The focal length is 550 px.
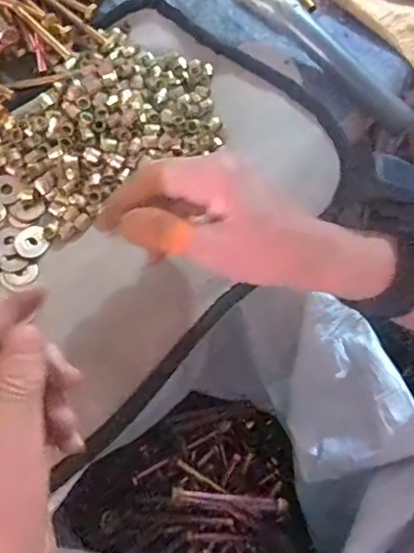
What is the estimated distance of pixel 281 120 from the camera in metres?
0.42

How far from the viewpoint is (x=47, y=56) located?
0.40m

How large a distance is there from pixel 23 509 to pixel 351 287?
0.634 ft

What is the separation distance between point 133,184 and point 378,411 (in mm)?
273

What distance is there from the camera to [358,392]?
0.47 metres

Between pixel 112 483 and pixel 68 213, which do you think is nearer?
pixel 68 213

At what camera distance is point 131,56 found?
41.7 cm

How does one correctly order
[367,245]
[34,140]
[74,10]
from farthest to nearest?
1. [74,10]
2. [34,140]
3. [367,245]

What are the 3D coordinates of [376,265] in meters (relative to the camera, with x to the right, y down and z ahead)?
(0.092, -0.008, 0.308)

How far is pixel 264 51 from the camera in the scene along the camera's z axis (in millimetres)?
448

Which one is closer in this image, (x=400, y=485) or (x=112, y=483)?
(x=400, y=485)

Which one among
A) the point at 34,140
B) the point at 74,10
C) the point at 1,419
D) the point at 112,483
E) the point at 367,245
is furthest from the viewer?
the point at 112,483

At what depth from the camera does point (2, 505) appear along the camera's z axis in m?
0.24

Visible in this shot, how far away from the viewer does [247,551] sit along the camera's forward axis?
1.997ft

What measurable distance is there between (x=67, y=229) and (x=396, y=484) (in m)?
0.29

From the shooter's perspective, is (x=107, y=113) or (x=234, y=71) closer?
(x=107, y=113)

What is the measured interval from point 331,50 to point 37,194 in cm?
25.9

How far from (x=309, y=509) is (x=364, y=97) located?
402 millimetres

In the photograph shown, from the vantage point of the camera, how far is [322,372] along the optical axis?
0.49 metres

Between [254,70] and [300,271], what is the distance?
0.684ft

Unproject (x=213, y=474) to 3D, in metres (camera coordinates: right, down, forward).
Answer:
(0.005, 0.203, 0.624)

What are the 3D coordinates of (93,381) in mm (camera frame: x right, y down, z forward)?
(-72, 63, 353)

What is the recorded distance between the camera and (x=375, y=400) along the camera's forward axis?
45.3 cm
